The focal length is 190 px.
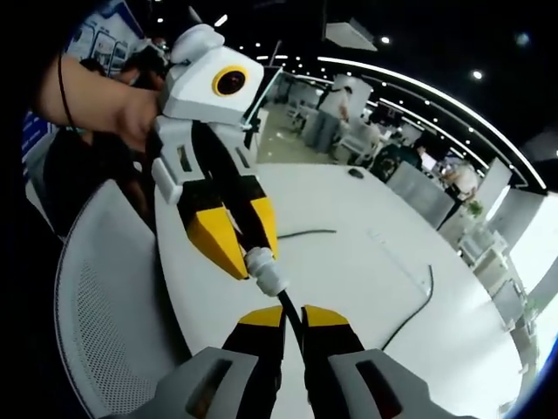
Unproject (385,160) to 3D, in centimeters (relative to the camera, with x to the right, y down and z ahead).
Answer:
(135.2, -78.8, 220.4)

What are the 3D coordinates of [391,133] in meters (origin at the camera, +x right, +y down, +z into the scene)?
(2.086, -1.687, 2.993)

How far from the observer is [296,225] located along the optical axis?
1.582 ft

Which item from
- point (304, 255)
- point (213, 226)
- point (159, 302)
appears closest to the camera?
point (213, 226)

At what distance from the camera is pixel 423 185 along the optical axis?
903 mm

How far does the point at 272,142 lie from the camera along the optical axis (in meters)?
3.30

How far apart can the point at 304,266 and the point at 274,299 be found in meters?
0.11

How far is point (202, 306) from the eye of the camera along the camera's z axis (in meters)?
0.25

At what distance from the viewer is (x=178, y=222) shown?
14.35 inches

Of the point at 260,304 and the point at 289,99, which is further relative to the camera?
the point at 289,99

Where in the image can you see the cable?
(291,319)

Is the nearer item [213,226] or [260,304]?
[213,226]

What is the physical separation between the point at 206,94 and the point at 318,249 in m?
0.40

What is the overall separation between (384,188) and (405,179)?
0.615 feet

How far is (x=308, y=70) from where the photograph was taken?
4.48 meters

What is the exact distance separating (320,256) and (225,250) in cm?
34.7

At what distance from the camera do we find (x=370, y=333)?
0.956 ft

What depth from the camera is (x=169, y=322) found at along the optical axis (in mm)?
216
